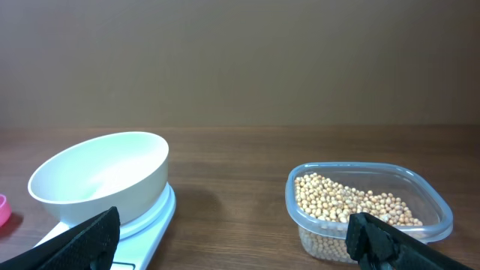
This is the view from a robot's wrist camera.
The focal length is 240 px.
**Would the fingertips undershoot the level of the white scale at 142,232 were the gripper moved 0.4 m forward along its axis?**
Nope.

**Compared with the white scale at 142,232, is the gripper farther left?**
Nope.

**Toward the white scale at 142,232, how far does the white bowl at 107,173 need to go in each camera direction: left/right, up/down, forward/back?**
Right by 0.088 m, down by 0.061 m and back by 0.081 m.

